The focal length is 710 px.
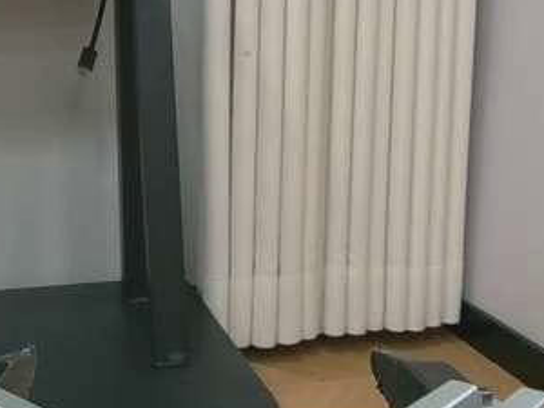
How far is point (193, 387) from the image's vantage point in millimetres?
738

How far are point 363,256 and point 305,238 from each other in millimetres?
90

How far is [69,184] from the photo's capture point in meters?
1.013

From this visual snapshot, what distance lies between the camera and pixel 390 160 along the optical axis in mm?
996

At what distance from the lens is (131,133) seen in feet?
2.976

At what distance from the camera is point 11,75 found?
0.951 meters

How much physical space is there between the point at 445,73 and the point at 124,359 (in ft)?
1.867

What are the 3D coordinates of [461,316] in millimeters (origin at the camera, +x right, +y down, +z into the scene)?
(277, 167, 1100)

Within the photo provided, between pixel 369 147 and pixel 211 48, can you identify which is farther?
pixel 369 147

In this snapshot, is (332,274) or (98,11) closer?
(98,11)

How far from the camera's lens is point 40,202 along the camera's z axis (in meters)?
1.004

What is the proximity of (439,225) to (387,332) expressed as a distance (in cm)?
19.3

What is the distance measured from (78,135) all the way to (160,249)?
0.321 metres

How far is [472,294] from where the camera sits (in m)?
1.085

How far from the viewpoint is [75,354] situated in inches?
31.44

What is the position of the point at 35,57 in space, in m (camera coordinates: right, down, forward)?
(-0.331, -0.207, 0.957)

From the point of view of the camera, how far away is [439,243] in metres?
1.045

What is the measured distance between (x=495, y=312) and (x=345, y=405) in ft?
0.915

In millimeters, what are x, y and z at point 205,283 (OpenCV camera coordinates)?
(-91, 109, 961)

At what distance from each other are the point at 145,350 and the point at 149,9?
386mm

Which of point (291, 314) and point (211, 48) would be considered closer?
point (211, 48)
